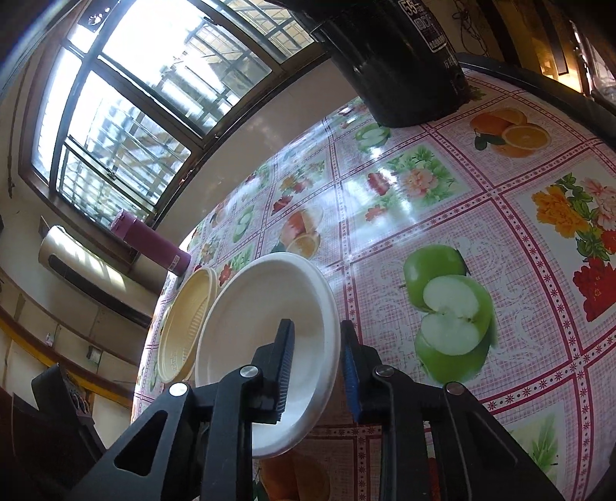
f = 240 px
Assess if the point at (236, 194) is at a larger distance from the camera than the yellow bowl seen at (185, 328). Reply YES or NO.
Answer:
YES
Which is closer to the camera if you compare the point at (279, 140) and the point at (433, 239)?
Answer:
point at (433, 239)
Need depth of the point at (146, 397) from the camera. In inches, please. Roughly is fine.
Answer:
13
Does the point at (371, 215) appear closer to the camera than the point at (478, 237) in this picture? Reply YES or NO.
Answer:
NO
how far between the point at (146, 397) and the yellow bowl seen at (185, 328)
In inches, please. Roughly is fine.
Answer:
10
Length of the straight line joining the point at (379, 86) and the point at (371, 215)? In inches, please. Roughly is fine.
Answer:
6
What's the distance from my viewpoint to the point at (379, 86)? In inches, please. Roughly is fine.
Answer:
8
